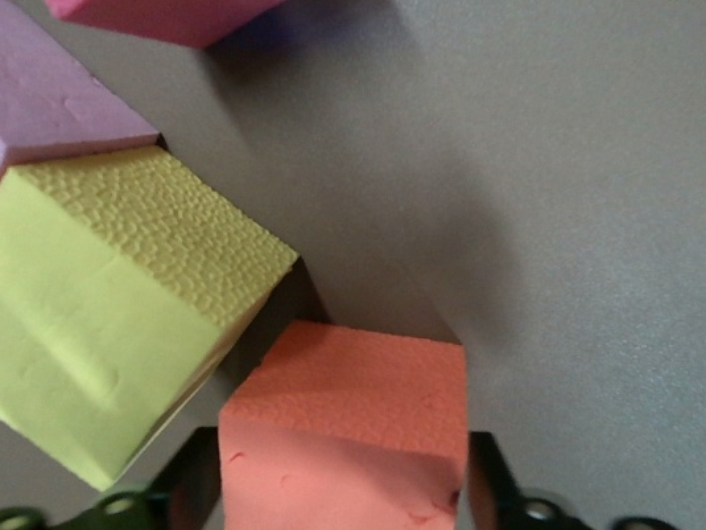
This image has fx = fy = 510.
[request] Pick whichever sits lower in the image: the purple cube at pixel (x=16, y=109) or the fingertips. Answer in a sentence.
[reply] The fingertips are lower in the image.
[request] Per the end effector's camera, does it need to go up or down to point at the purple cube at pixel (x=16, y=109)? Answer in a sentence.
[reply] In my own camera frame, to point at the purple cube at pixel (x=16, y=109) I have to go up.
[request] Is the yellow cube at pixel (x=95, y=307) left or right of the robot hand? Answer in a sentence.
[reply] With the gripper as reference, the yellow cube at pixel (x=95, y=307) sits to the left.
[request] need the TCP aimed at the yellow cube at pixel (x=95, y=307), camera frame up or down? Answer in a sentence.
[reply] Judging by the wrist camera, the tool tip reaches alignment with the yellow cube at pixel (x=95, y=307) by moving up.
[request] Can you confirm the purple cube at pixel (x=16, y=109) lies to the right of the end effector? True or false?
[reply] False.
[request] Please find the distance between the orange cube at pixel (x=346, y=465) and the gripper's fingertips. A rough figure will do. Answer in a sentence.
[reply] The gap from the gripper tips to the orange cube at pixel (x=346, y=465) is around 2 in.
